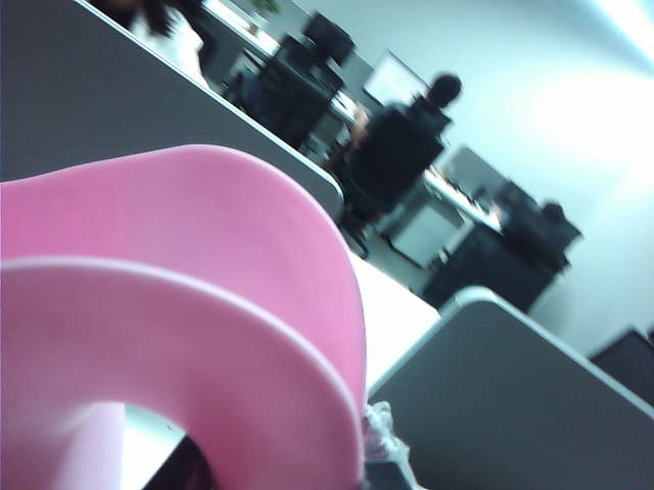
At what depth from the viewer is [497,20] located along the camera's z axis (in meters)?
3.414

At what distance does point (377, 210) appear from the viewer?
3.263m

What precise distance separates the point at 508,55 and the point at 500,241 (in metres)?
2.120

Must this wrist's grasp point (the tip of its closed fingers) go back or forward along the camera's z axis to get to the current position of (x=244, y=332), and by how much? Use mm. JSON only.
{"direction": "back", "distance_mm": 18}

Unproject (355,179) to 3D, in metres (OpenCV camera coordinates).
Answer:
(0.151, -0.439, 3.152)

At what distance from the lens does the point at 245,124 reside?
0.488 m

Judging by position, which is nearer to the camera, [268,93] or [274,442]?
[274,442]

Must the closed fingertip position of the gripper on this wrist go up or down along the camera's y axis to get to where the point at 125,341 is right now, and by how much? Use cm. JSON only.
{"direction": "up", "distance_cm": 2.0}

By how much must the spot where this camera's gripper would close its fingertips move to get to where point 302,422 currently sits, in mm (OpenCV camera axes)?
(4, -6, -14)

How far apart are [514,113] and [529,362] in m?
3.420

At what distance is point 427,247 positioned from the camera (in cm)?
397.8

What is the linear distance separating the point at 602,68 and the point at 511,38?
72.5 cm

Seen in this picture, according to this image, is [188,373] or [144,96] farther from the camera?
[144,96]

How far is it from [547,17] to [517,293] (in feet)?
7.884

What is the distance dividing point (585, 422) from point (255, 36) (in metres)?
3.086

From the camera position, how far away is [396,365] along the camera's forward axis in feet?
2.057

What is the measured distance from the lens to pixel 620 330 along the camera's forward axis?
309.4cm

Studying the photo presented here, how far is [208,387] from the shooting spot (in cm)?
8.3

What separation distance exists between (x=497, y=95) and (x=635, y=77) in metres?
1.012

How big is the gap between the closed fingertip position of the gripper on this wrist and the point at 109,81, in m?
0.471

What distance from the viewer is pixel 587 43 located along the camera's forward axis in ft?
11.249

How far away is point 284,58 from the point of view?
272.0cm

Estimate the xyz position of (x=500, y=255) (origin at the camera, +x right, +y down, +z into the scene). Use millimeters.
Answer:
(725, 52, 2018)

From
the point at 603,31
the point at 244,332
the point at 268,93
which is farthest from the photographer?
the point at 603,31

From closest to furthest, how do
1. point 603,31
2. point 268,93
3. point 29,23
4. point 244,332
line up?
point 244,332 < point 29,23 < point 268,93 < point 603,31

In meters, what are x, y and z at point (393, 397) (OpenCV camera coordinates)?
(0.085, 0.215, 0.650)
